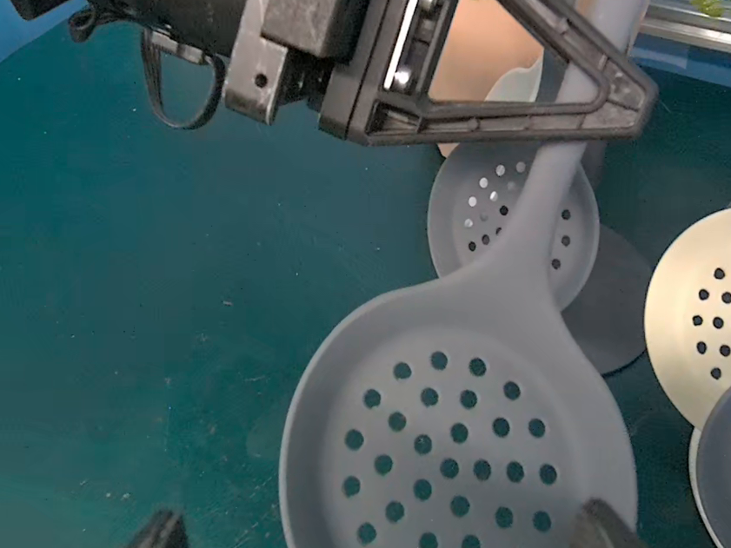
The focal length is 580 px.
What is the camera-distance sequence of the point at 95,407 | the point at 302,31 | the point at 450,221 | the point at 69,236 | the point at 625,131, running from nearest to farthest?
the point at 302,31
the point at 625,131
the point at 450,221
the point at 95,407
the point at 69,236

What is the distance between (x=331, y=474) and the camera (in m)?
0.155

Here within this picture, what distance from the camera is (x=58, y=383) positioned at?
1.477ft

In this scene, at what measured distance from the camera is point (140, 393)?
0.439 metres

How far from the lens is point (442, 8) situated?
0.160 meters

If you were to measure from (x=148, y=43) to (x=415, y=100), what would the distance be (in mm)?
102

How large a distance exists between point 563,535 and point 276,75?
0.127 meters

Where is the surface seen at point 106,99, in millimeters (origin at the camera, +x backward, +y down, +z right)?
(-648, -189, -296)

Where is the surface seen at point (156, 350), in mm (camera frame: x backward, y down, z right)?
(-457, 52, -161)

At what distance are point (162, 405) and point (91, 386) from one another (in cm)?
6.1

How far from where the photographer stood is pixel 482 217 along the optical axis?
347mm

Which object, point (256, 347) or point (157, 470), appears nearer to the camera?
point (157, 470)

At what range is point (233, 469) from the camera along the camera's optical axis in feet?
1.321

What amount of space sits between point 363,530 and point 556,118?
115 millimetres

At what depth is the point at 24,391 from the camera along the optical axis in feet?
1.474

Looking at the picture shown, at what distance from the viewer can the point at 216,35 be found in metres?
0.167

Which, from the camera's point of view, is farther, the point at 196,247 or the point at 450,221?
the point at 196,247

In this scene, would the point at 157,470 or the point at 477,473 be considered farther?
the point at 157,470

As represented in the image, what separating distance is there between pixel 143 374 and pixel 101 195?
201mm

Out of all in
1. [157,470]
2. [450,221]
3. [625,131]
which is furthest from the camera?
[157,470]

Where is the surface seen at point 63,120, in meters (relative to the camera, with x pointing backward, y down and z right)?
(-0.636, -0.163, -0.339)

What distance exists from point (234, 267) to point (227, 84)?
357 millimetres

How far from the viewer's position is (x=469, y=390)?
0.161 metres
